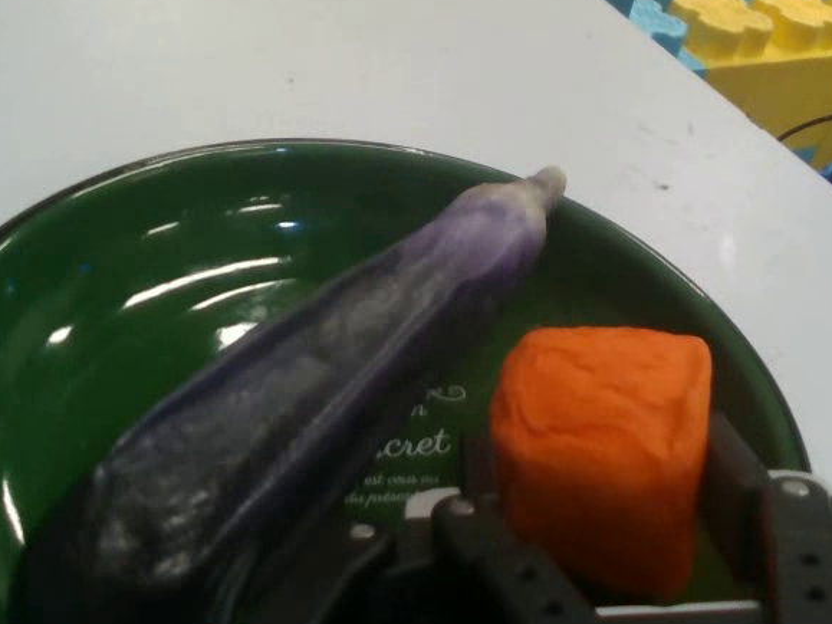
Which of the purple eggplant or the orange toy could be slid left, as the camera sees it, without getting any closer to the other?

The purple eggplant.

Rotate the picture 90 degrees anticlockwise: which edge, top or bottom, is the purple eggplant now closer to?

Bottom.

